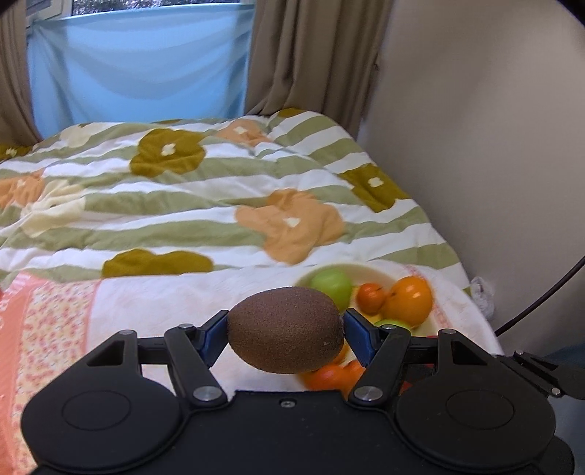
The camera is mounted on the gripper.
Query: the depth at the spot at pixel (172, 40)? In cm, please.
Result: Roughly 89.5 cm.
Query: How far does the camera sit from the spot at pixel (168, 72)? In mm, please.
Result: Roughly 1004 mm.
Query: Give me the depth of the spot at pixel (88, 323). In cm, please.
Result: Roughly 24.5 cm.
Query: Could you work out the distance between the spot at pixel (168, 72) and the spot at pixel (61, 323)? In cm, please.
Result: Roughly 126.3 cm.
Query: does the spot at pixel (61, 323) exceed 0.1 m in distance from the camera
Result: Yes.
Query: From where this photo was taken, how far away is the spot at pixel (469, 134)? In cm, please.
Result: Roughly 74.6 cm.
